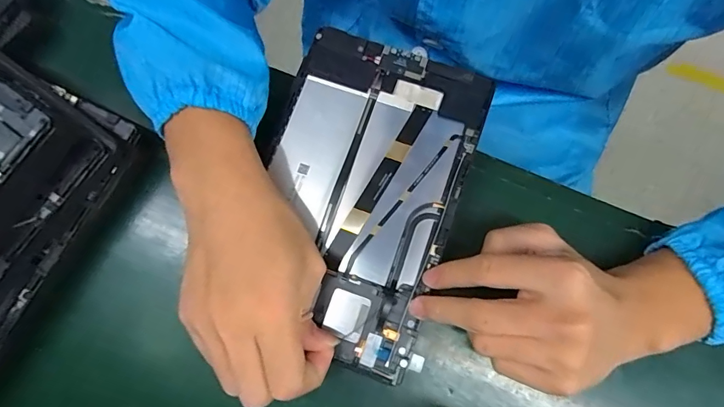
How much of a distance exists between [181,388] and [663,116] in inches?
53.28

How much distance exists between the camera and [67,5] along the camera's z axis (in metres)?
0.392

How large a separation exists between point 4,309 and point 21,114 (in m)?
0.141

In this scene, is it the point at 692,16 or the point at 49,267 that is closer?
the point at 692,16

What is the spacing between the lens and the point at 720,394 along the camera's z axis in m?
0.306

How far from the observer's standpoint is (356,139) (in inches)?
12.97

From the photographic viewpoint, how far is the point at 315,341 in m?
0.276

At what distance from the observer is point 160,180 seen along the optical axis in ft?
1.185

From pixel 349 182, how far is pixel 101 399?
0.243 m

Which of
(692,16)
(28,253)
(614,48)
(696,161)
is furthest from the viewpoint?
(696,161)

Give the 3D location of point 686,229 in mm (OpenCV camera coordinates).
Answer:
(231, 18, 293)

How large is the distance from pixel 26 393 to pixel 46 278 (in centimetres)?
8.2

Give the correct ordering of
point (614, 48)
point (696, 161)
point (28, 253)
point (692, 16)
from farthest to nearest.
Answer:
point (696, 161) → point (28, 253) → point (614, 48) → point (692, 16)

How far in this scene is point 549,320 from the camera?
23.5cm

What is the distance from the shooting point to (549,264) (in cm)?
24.5

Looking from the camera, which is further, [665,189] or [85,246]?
[665,189]

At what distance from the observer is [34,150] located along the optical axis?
0.289 m

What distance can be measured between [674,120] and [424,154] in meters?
1.176

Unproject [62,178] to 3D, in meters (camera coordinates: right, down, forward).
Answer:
(-0.213, -0.018, 0.311)

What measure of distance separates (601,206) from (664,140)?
41.99 inches

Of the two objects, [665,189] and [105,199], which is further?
[665,189]

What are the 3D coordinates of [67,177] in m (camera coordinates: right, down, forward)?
(-0.210, -0.018, 0.311)

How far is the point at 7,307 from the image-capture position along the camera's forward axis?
0.316 m
